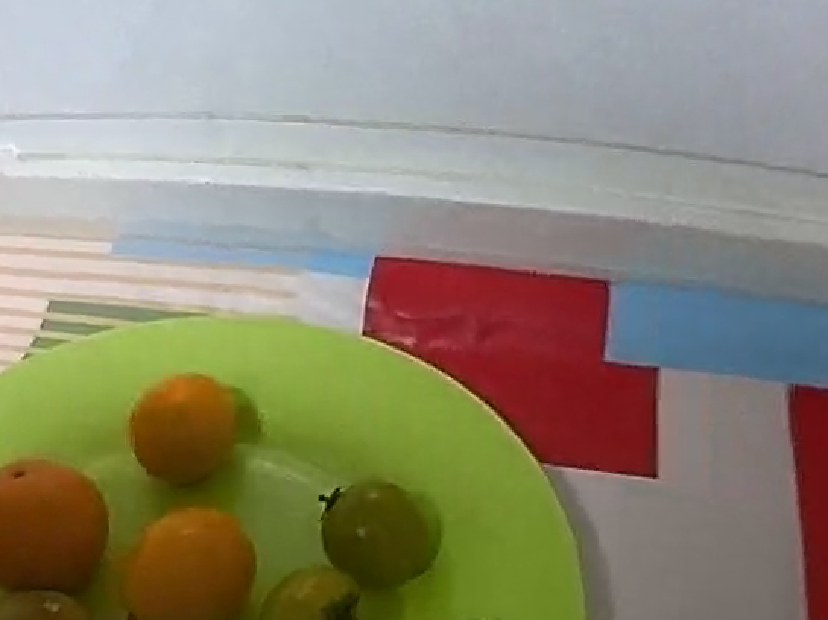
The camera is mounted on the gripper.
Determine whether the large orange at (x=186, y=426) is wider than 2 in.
No.
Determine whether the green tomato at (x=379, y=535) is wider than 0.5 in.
Yes.
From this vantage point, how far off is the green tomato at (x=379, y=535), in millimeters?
It's about 241 mm away.
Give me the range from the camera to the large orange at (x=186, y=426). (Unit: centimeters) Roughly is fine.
Roughly 27 cm from the viewpoint.
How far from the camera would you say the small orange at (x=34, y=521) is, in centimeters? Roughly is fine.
The depth is 24 cm.
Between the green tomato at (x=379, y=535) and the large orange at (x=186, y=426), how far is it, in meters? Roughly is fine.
0.07 m
